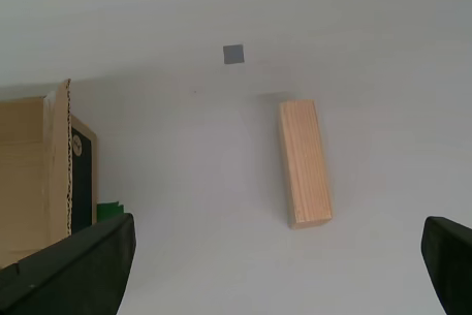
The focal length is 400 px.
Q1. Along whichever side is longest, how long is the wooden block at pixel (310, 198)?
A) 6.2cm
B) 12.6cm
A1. B

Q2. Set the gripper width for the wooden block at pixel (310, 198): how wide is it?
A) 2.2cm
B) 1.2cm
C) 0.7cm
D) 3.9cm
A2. D

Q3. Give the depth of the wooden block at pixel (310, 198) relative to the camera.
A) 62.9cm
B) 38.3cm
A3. B

